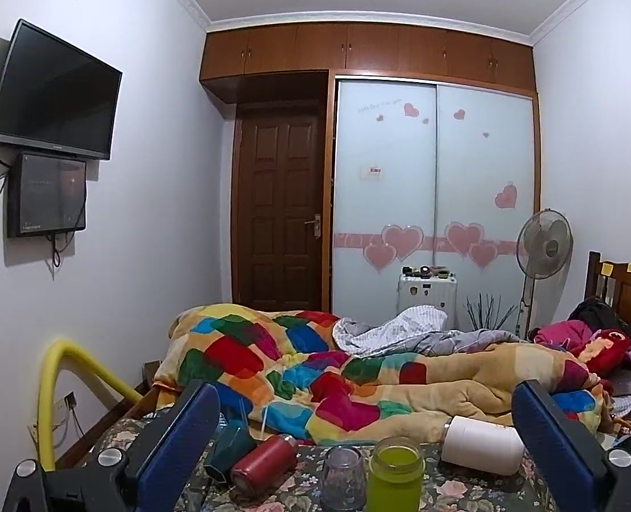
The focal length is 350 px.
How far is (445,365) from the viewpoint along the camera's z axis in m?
0.95

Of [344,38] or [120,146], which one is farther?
[344,38]

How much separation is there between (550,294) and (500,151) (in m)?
1.09

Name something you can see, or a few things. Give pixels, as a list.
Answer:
- patchwork quilt (320,367)

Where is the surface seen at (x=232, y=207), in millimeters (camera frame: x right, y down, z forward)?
(-762, -449, 3148)

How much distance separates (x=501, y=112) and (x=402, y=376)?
2.17 meters

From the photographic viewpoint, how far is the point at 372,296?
8.068 ft

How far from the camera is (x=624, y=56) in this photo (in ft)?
3.39

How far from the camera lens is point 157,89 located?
6.108 feet

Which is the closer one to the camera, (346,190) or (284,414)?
(284,414)

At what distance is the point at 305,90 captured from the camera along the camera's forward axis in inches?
106.67

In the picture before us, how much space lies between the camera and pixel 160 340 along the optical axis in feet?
6.82

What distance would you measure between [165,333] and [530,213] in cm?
269.9

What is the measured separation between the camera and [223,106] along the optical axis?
2.98 metres

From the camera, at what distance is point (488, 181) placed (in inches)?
89.02

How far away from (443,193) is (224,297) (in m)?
2.15

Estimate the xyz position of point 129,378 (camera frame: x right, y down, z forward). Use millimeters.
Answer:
(-1056, 642, 1670)

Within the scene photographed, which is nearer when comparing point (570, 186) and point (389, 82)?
point (570, 186)
